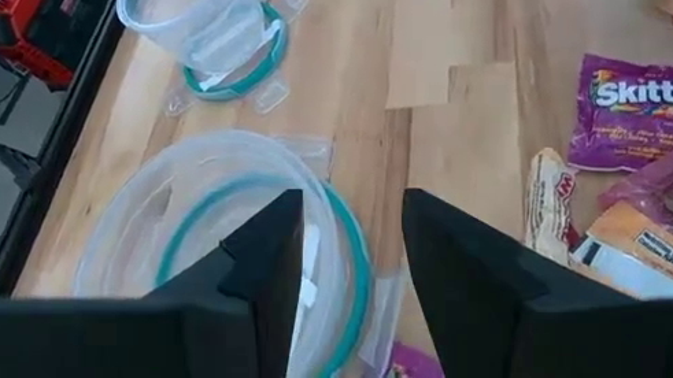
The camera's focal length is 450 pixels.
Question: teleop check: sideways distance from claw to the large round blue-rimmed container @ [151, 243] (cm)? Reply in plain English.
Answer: Roughly 14.5 centimetres to the left for the large round blue-rimmed container @ [151, 243].

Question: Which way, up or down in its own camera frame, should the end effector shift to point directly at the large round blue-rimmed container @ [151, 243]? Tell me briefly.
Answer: Looks like down.

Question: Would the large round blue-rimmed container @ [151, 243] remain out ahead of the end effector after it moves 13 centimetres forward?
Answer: Yes

